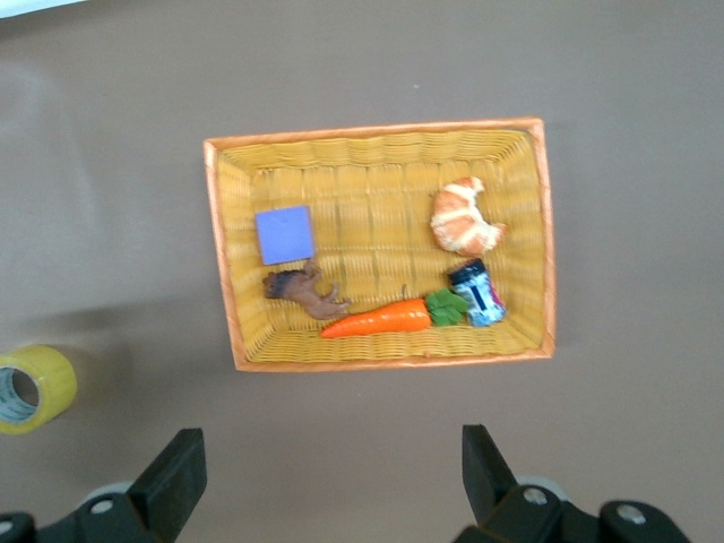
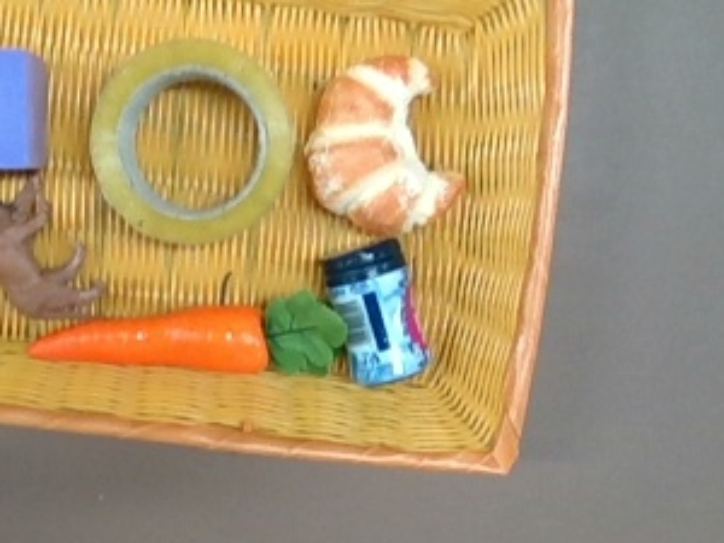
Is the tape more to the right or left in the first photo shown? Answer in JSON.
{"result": "left"}
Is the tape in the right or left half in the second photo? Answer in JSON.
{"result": "left"}
